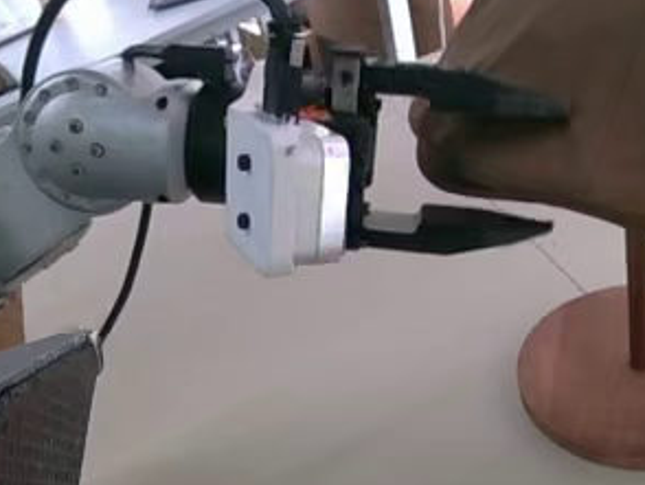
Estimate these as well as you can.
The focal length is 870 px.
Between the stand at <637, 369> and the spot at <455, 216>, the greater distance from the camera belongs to the stand at <637, 369>.
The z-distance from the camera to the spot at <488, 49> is 14.7 inches.
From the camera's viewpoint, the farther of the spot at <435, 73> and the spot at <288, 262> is the spot at <435, 73>.
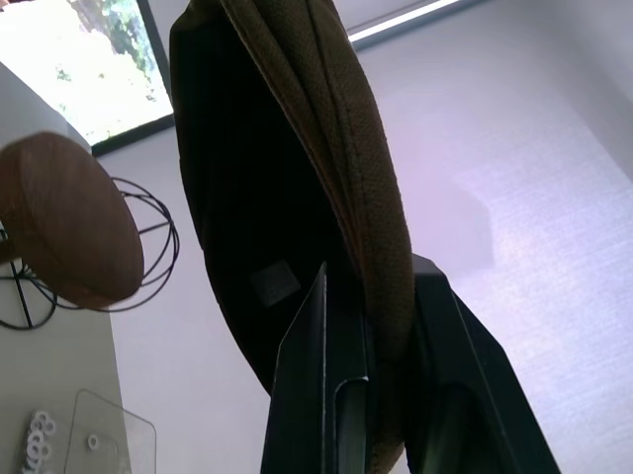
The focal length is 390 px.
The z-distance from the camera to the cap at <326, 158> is 2.7 inches.
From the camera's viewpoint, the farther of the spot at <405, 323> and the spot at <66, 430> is the spot at <66, 430>.
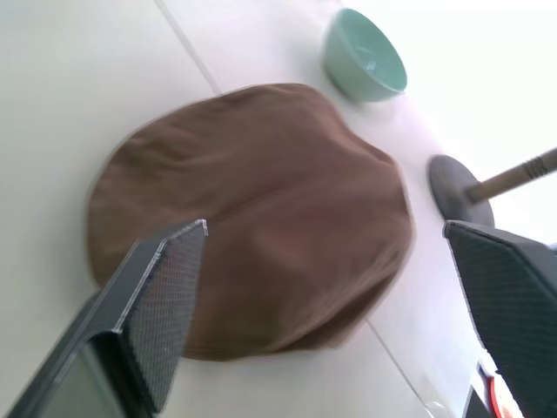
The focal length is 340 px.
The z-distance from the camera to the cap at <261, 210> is 8.3 inches.
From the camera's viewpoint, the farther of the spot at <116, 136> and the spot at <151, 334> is the spot at <116, 136>.
